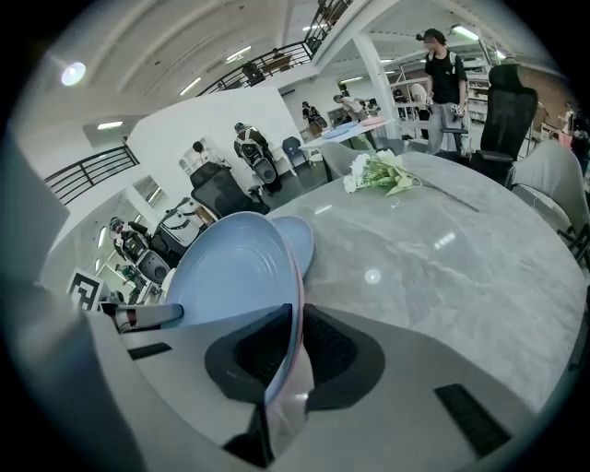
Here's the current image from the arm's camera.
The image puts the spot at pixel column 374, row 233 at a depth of twenty-four centimetres.
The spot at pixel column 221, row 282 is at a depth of seventeen centimetres.
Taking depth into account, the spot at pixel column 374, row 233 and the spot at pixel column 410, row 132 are four hundred three centimetres apart.
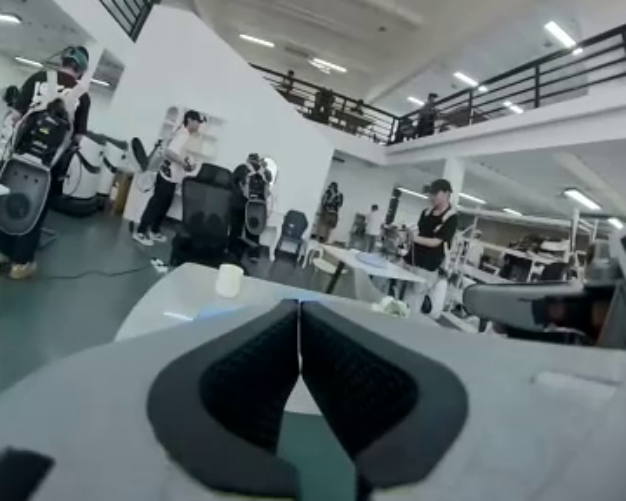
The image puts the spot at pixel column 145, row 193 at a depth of three hundred twenty-eight centimetres.
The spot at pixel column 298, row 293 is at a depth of one hundred fourteen centimetres.
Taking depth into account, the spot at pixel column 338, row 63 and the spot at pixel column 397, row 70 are two hundred thirty-four centimetres apart.
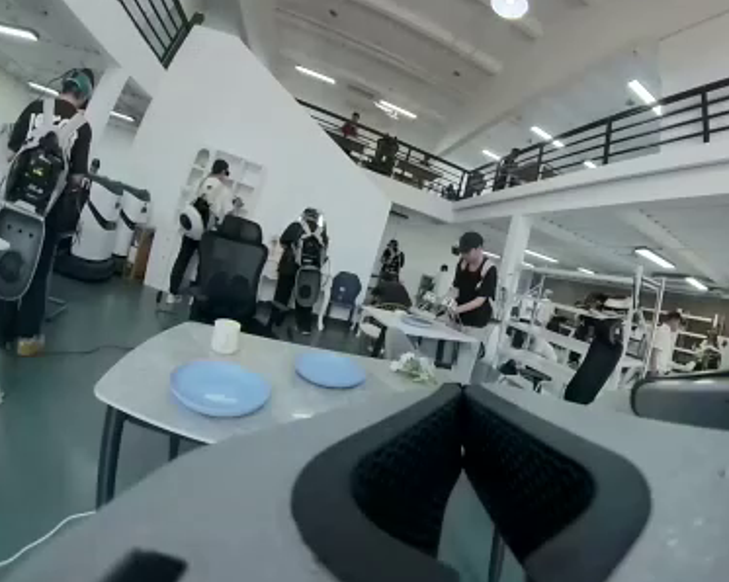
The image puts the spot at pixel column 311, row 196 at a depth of four hundred twenty-five centimetres.
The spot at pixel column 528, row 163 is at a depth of four hundred thirty-seven centimetres.
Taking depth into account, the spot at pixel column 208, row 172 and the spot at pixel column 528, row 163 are five hundred fourteen centimetres apart.
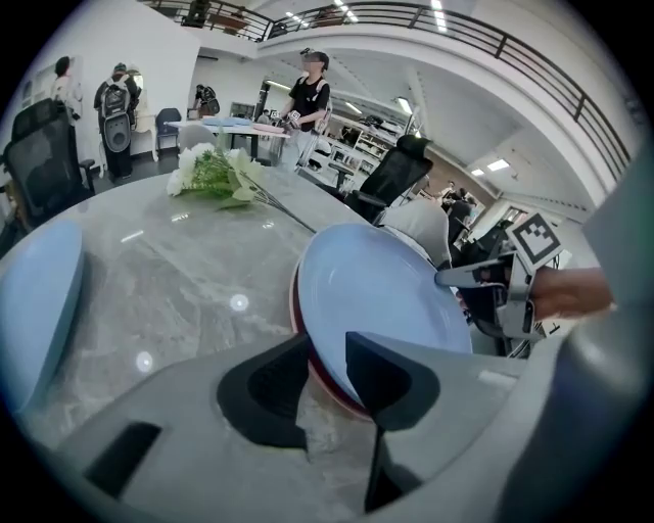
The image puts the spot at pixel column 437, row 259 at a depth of eighty-four centimetres.
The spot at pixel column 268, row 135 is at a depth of eighty-four centimetres.
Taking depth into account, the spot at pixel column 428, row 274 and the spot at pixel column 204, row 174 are thirty-eight centimetres apart.
